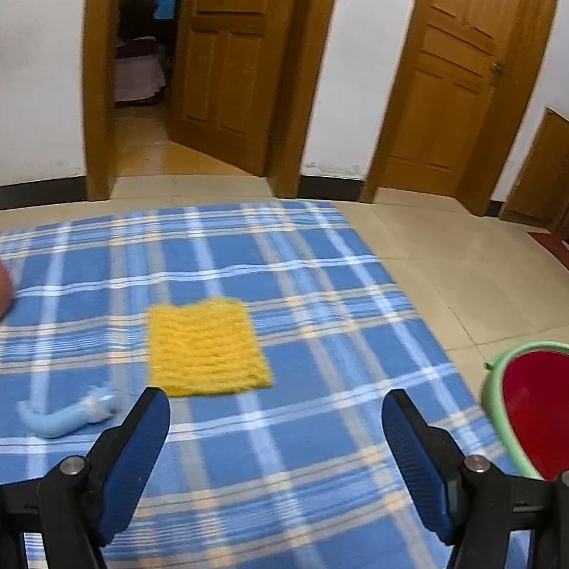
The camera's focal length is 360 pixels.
Q1. teleop here, will the yellow crocheted square at (204, 349) fit between the pads at 6 centimeters open? Reply YES or NO.
A1. NO

Q2. What's farther from the viewpoint: the blue plaid cloth at (276, 542) or the yellow crocheted square at (204, 349)?
A2. the yellow crocheted square

